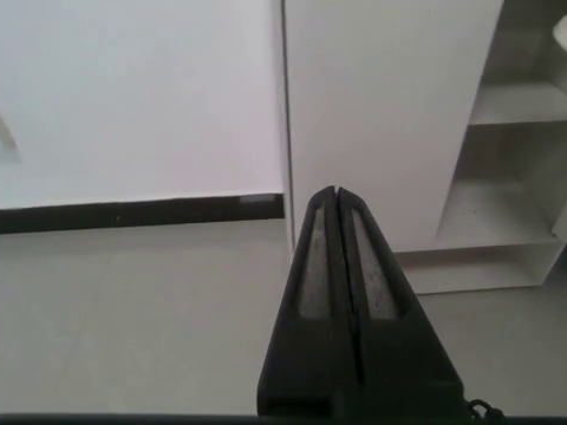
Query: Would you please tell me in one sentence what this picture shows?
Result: The picture shows the closed black fingers of a gripper pointing towards a white shelving unit and a white wall with a dark strip along its base, above a pale grey floor.
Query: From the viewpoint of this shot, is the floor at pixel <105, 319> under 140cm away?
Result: yes
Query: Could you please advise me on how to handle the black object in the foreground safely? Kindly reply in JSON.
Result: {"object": "black gripper fingers", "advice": ["Keep your hands clear of the fingers while the gripper is powered", "Avoid knocking the tips against hard surfaces"]}
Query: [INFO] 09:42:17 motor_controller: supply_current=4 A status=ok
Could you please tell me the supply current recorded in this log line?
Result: The recorded supply current is 4 A.
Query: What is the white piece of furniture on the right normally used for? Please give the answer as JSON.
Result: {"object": "white shelving unit", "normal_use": "storing and displaying items"}
